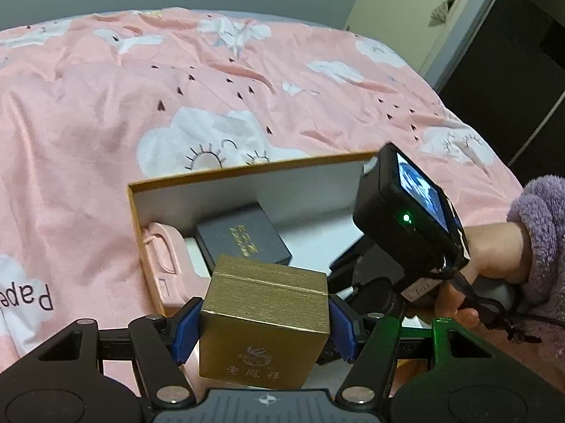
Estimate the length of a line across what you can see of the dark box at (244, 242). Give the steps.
Real span ≈ 7.7 cm
Opposite edges: (203, 256), (277, 232)
Apparent span = √((277 − 203)² + (256 − 232)²) = 78 px
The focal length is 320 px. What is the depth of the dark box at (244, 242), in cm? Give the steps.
Depth = focal length × real span ÷ apparent span = 320 × 7.7 ÷ 78 = 31.6 cm
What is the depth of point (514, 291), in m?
0.20
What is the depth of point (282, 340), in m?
0.13
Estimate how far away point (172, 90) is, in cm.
37.2
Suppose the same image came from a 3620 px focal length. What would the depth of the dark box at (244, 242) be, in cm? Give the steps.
Depth = focal length × real span ÷ apparent span = 3620 × 7.7 ÷ 78 = 357.4 cm
